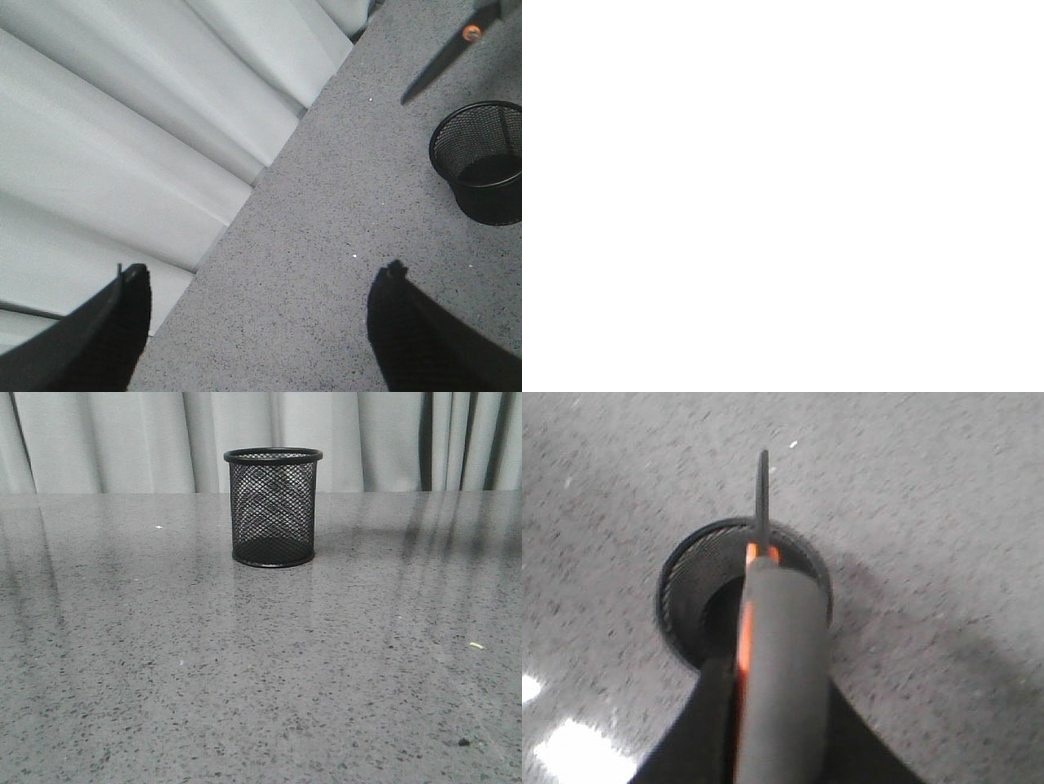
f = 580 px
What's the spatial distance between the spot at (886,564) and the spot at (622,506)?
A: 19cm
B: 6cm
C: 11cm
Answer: A
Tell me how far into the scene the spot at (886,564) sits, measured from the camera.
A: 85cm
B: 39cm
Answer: B
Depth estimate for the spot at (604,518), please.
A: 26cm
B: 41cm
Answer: B
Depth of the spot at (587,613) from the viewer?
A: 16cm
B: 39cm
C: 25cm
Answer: B
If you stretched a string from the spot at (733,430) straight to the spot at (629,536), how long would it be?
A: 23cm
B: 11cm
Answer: B
